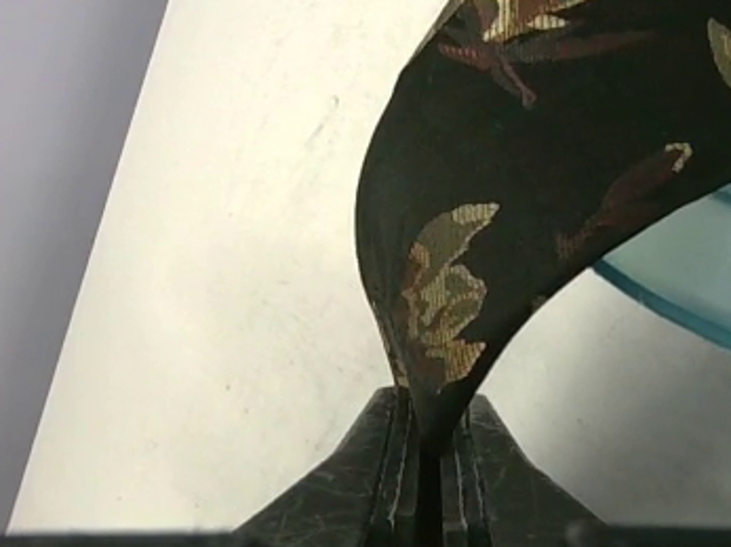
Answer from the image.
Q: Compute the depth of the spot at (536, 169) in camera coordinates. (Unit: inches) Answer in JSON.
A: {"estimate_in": 4.1}
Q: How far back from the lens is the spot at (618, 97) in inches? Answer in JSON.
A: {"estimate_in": 4.1}
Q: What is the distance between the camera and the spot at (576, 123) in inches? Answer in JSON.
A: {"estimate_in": 4.1}
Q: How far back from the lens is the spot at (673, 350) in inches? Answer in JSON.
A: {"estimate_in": 7.0}
